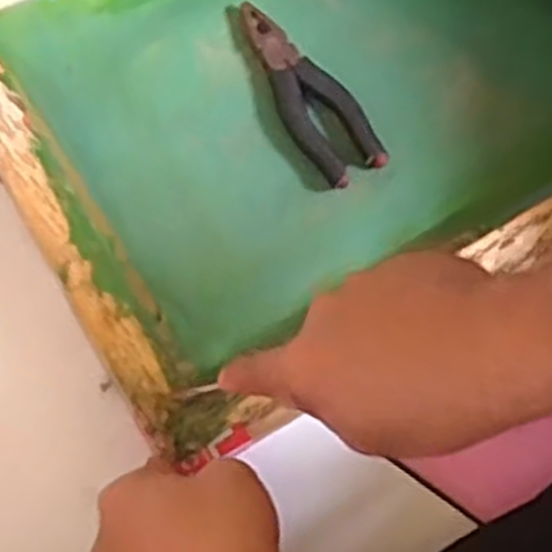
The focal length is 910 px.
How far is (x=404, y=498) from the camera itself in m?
0.549

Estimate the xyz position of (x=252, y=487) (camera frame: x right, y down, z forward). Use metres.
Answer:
(-0.011, 0.098, 0.425)

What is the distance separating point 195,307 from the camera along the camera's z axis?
566mm

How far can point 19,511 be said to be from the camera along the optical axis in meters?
0.515

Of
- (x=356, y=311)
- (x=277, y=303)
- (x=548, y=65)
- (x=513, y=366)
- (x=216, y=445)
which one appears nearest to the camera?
(x=513, y=366)

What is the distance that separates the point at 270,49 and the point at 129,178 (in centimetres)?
13.1

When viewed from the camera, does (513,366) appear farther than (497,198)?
No

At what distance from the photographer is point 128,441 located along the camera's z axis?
53.0 cm

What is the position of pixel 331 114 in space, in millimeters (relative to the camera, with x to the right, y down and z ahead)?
(36, -107, 611)

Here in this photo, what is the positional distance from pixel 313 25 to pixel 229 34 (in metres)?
0.058

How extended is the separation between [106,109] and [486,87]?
0.257 m

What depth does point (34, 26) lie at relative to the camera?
1.986 ft

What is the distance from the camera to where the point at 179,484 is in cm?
41.6

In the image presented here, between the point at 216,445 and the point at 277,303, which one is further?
the point at 277,303

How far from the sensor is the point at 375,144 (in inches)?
23.92

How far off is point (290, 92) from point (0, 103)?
0.189 meters

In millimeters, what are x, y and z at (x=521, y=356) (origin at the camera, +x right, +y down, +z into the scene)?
(96, 32, 371)

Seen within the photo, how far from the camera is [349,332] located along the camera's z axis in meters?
0.405

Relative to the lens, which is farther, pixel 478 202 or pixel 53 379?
pixel 478 202

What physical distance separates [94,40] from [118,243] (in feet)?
0.471

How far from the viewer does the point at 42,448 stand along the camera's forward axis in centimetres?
52.8

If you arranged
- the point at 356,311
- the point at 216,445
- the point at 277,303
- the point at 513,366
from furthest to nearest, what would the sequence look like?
the point at 277,303
the point at 216,445
the point at 356,311
the point at 513,366

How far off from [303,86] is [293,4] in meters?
0.063
